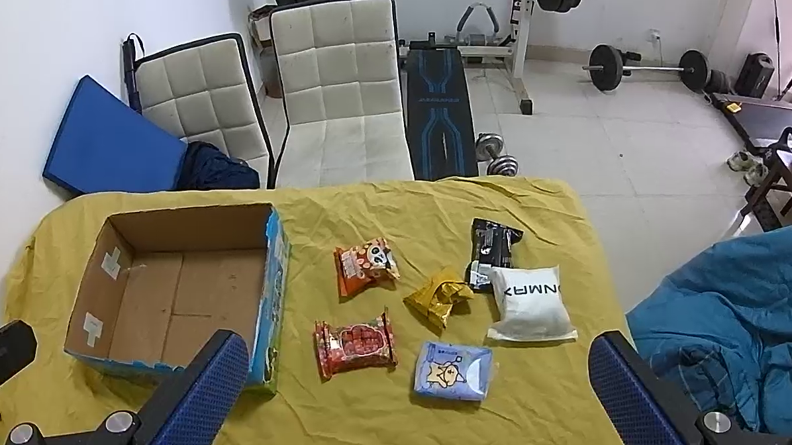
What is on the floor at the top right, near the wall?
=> It is a barbell with black weight plates.
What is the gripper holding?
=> The gripper isn't holding anything.
What's your best estimate of how long the orange panda packet near (365, 271) is (millimeters)? Number only.
=> 89
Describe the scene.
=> A table covered with a yellow cloth holds an open cardboard box and several small wrapped packets. Behind it are two cream padded chairs and some exercise equipment on a tiled floor. Parts of a gripper show along the bottom of the view.
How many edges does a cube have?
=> Twelve edges
